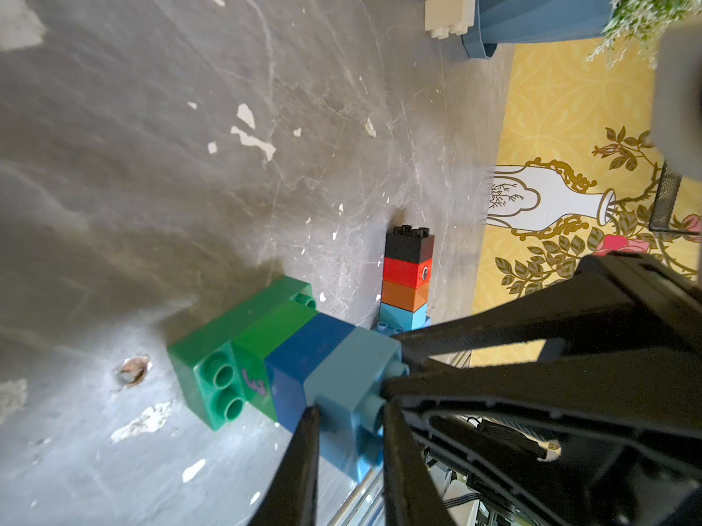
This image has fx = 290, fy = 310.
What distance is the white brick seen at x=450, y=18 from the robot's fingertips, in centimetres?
28.1 cm
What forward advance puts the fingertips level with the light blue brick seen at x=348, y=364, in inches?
0.4 in
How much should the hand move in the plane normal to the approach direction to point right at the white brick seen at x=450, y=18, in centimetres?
8.6 cm to the right / 14.1 cm up
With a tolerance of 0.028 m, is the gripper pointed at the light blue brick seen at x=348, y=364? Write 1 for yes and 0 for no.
1
